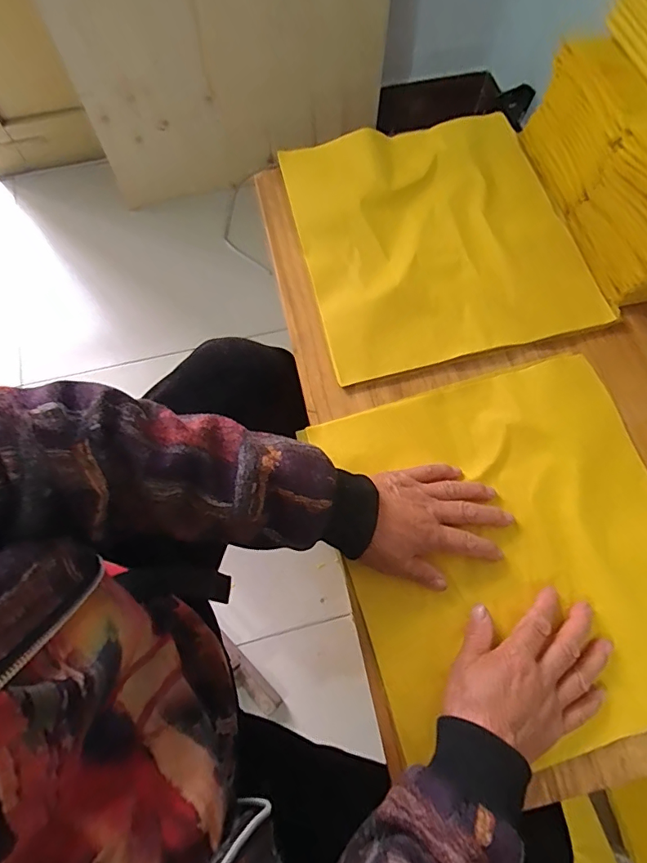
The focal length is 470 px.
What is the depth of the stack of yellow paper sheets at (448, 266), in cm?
52.8
